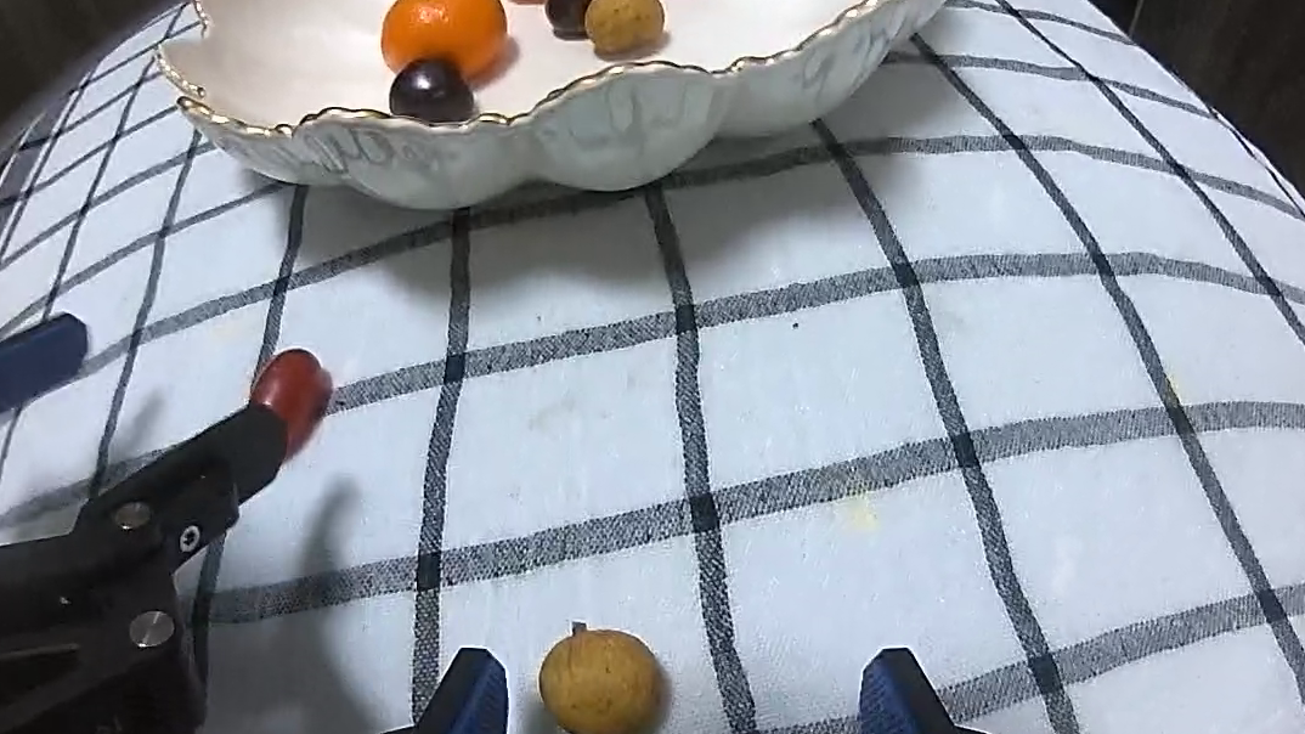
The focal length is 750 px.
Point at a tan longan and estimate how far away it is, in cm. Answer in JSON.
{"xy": [603, 684], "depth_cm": 12.7}
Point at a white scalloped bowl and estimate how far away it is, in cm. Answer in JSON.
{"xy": [829, 62], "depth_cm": 15.5}
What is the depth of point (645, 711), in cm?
13.0
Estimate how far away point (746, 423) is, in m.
0.171
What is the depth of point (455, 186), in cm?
16.9
